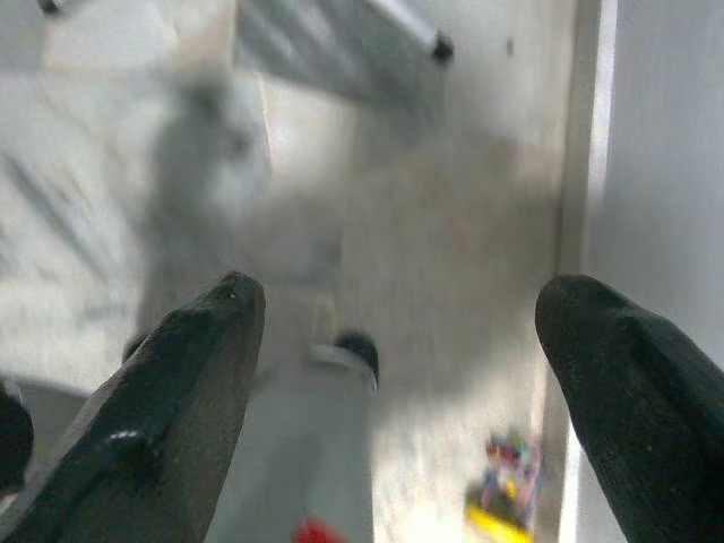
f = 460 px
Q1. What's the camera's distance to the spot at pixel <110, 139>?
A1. 63.6 cm

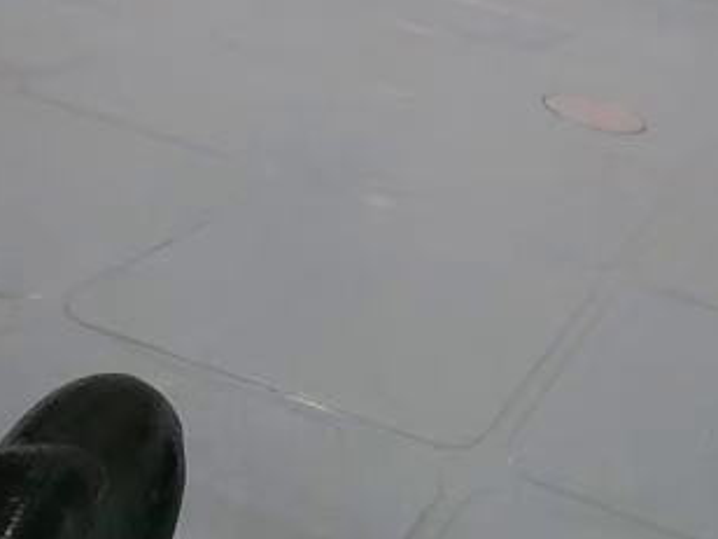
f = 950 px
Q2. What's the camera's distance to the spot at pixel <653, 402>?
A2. 22.0 cm

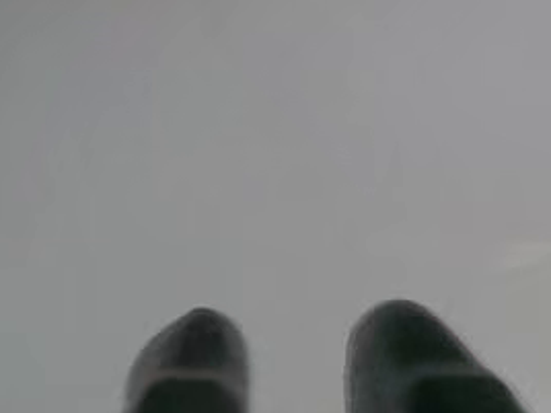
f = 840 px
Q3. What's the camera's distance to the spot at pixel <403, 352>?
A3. 8.6 cm

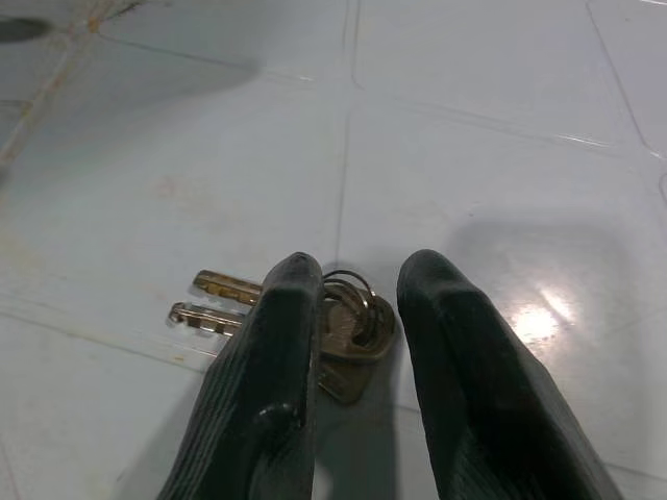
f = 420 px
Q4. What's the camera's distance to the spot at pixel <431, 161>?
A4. 14.3 cm

